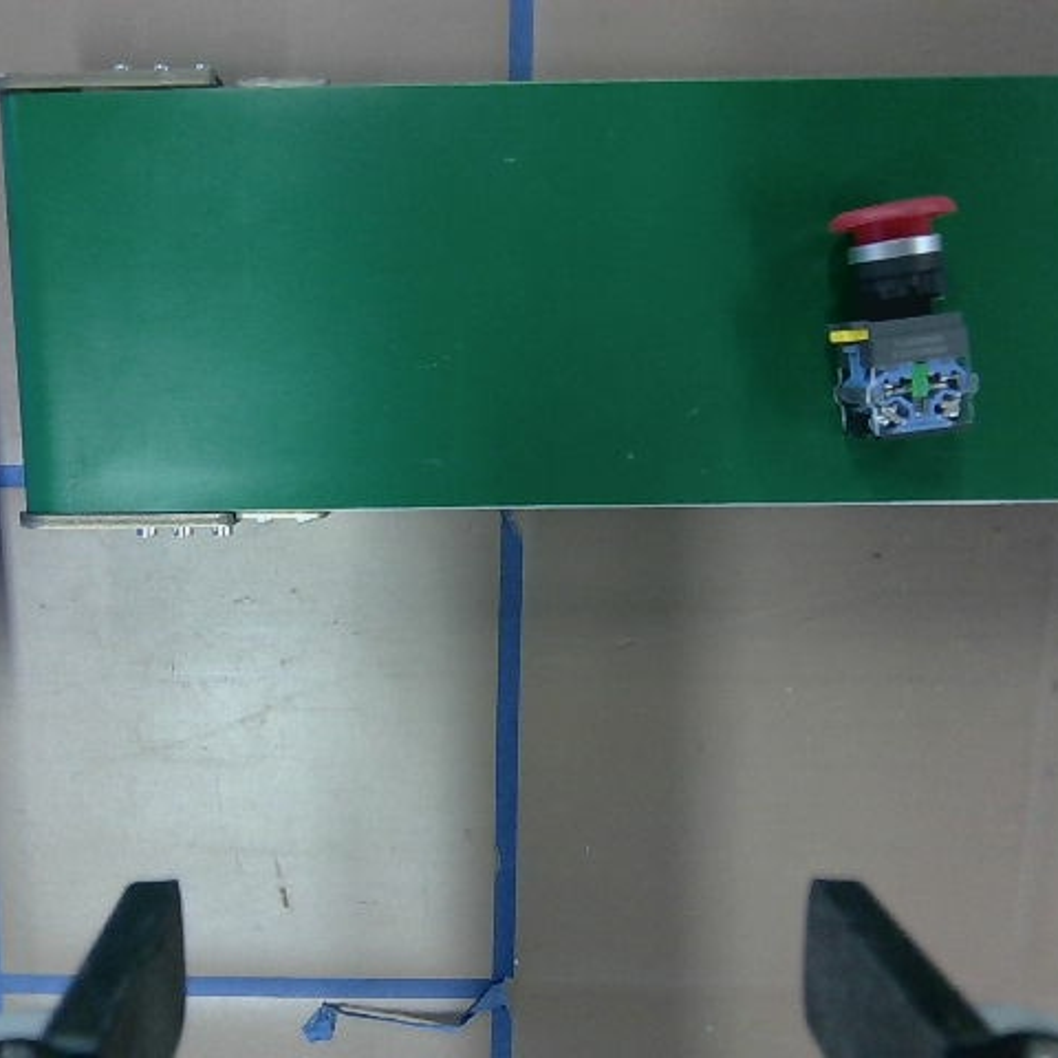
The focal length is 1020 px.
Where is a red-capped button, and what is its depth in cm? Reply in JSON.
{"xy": [907, 219], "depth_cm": 35.0}
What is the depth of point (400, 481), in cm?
37.6
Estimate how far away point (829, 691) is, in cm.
45.7
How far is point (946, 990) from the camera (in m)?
0.114
